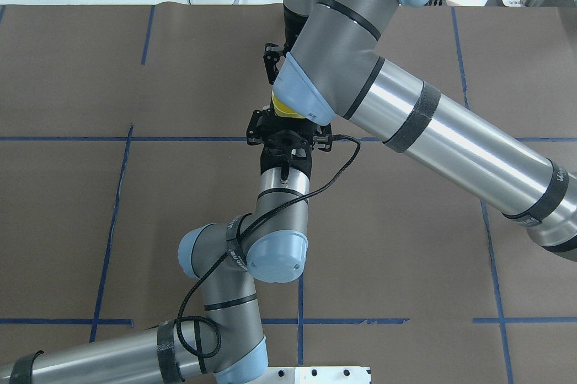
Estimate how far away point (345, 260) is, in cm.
79.7
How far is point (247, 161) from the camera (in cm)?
87.8
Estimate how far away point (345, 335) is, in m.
0.747
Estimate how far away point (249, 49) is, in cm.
98.8
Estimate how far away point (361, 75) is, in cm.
38.2
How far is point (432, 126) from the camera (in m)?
0.390
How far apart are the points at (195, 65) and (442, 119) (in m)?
0.758
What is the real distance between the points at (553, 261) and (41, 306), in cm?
103.9
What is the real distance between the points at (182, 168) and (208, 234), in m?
0.368
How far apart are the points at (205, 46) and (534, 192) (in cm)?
85.4
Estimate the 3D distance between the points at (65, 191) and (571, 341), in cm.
109.3
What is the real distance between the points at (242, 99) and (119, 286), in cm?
49.1
